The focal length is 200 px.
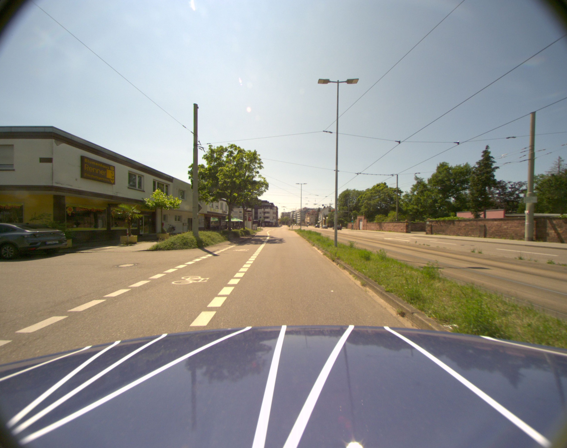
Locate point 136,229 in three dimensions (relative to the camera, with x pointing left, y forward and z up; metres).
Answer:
(15.19, 20.42, -0.31)

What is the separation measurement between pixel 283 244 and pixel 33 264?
1295 cm

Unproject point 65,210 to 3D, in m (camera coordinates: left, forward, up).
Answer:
(15.23, 13.83, 1.11)

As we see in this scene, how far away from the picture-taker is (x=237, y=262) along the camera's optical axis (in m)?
8.95

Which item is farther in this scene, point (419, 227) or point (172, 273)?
point (419, 227)

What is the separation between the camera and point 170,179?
22690 mm

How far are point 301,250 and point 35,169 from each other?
1605 centimetres

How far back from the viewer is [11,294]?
4926 millimetres

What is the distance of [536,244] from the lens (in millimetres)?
14309

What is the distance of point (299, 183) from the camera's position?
42.2m

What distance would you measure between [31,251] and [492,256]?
2180cm

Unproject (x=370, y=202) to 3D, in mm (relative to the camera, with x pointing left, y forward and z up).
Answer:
(-24479, 56977, 6806)

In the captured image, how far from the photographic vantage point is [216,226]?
135ft

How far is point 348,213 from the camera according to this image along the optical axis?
72.1 meters

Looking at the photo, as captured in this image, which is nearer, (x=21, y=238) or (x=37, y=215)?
(x=21, y=238)

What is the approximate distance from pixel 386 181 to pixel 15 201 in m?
73.2

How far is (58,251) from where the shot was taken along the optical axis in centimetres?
1020

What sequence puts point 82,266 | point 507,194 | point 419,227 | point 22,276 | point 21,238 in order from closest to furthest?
point 22,276, point 82,266, point 21,238, point 419,227, point 507,194

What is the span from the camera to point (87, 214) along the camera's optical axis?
1907 centimetres

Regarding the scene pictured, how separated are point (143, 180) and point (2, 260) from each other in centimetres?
1173

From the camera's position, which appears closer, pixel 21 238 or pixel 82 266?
pixel 82 266

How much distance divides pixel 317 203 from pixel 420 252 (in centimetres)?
2711

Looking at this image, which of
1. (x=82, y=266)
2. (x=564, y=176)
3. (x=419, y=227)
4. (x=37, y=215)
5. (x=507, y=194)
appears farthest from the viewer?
(x=507, y=194)
